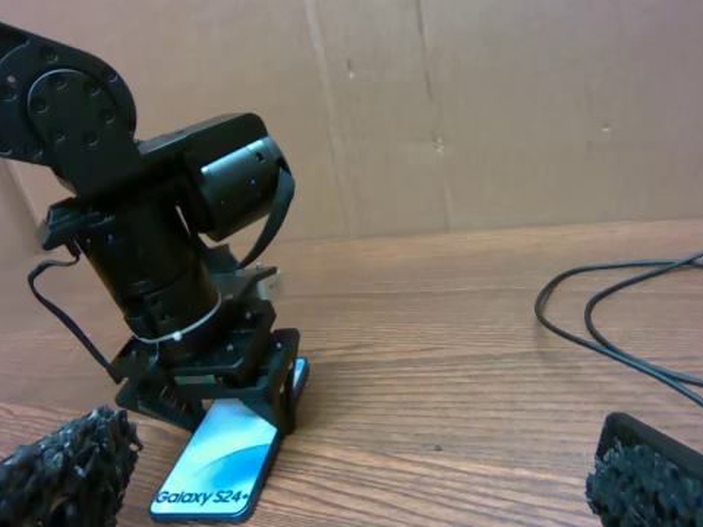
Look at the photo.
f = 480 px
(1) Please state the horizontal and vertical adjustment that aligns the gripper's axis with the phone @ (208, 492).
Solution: Shift 4.2 in left and 7.9 in down.
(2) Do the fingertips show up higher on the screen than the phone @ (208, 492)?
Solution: Yes.
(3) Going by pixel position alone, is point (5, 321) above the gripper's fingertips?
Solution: Yes.
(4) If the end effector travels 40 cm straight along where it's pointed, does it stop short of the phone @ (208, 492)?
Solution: no
